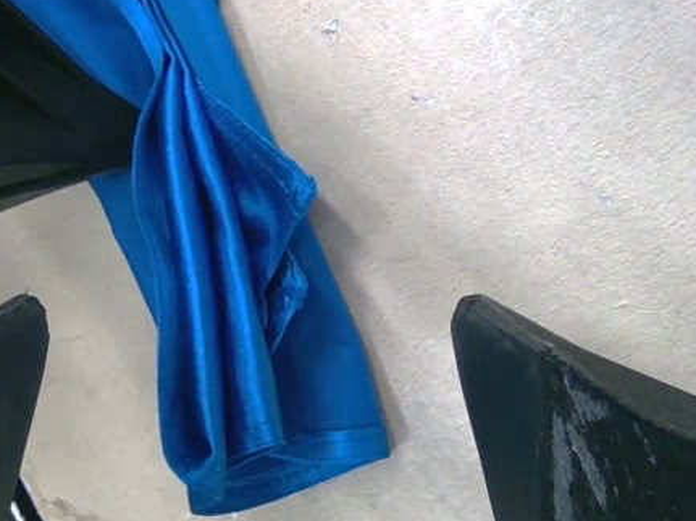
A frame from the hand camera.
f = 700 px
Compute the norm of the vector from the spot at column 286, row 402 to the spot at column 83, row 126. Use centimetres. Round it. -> Straight line: 11 centimetres.
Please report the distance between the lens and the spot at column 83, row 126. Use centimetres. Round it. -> Estimated at 21 centimetres.
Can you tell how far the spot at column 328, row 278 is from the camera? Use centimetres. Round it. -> Around 21 centimetres.
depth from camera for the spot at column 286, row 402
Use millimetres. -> Around 210 millimetres.
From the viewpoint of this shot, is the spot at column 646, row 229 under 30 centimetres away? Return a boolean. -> true
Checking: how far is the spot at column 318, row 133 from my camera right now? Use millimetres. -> Depth: 218 millimetres.
